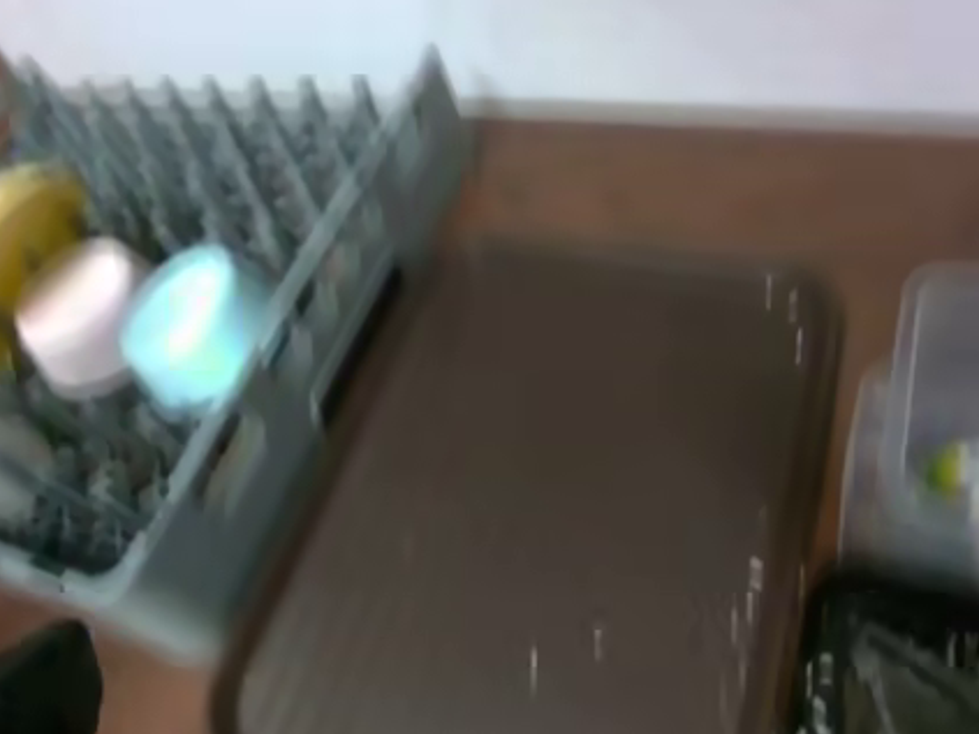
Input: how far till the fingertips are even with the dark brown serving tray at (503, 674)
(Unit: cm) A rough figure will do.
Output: About 24 cm along the axis.
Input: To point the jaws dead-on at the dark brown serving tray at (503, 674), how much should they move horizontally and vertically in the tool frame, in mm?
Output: Go 23 mm right and 229 mm down.
